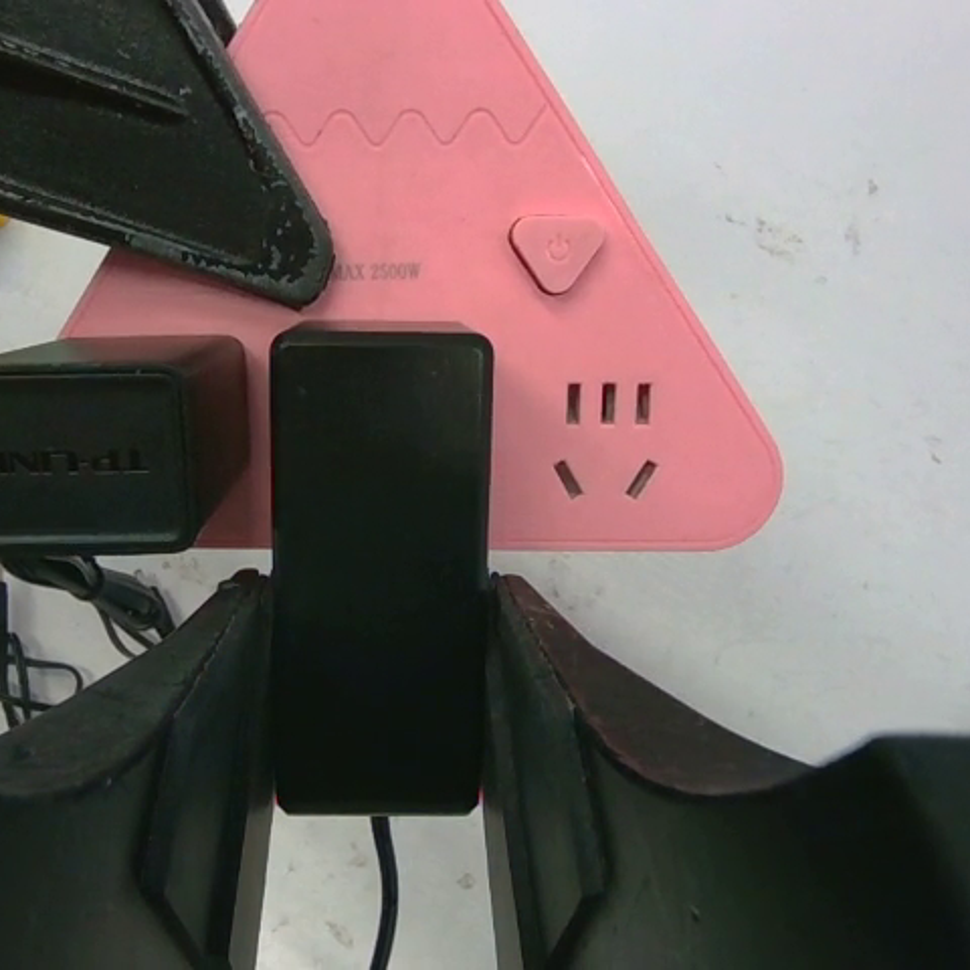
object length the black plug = 68 mm
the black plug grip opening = 30 mm
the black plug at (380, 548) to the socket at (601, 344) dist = 61 mm
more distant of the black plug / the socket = the socket
